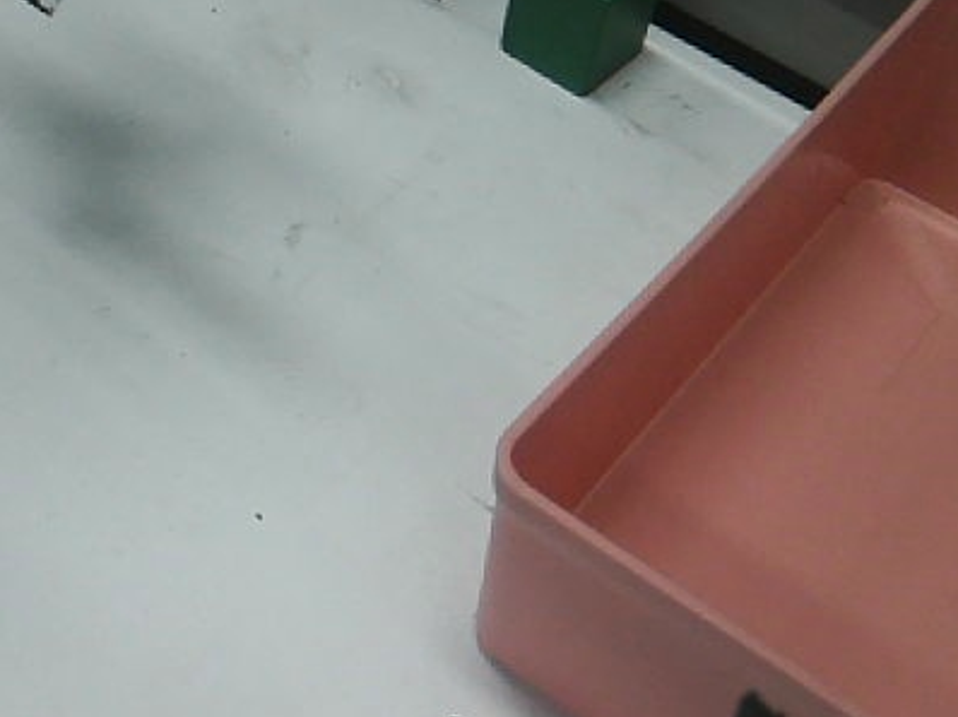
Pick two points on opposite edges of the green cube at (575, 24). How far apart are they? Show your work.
True size ≈ 6.3 cm
Opposite edges: (506, 24), (648, 24)
Apparent size = 648 − 506 = 142 px
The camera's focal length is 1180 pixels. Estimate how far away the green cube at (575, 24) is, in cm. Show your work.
Distance from the camera = focal length × true size ÷ apparent size = 1180 × 6.3 ÷ 142 = 52.4 cm
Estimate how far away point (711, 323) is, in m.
0.422
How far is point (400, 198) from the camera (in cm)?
49.5
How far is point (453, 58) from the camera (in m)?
0.546
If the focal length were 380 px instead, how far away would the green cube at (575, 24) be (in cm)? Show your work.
Distance from the camera = focal length × true size ÷ apparent size = 380 × 6.3 ÷ 142 = 16.9 cm
